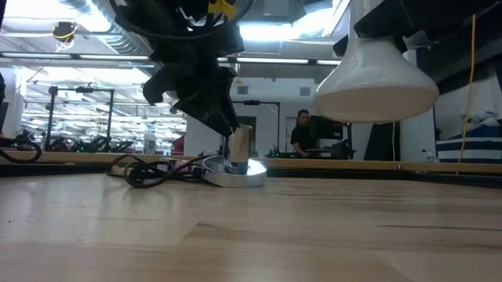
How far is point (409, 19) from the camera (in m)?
0.190
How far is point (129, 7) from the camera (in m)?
0.357
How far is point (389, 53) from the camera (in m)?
0.247
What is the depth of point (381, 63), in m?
0.294
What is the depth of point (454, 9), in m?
0.183
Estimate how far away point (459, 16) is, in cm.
18.3
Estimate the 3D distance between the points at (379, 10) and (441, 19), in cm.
4.4
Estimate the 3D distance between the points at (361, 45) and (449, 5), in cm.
6.8
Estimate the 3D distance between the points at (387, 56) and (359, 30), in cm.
7.8
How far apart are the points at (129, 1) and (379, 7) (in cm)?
31.1
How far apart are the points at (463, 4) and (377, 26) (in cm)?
5.6
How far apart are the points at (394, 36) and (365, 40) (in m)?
0.033
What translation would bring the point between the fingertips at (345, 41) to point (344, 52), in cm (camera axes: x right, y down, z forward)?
0.6, 0.3, 1.8
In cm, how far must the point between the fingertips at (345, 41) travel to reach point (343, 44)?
2.0
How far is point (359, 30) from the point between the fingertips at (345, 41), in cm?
2.2
